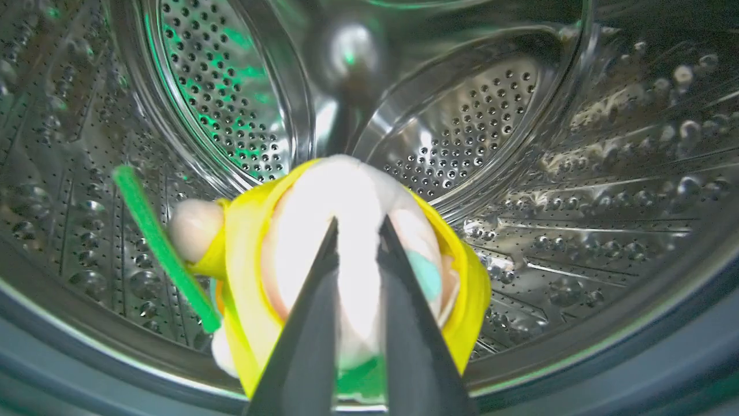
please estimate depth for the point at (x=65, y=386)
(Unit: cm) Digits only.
11.9
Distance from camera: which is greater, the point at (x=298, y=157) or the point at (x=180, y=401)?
point at (x=298, y=157)
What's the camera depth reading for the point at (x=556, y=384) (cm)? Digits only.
11.6
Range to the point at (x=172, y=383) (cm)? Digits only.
14.4
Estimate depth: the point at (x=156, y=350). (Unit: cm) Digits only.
15.2
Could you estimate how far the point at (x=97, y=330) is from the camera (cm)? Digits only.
14.0
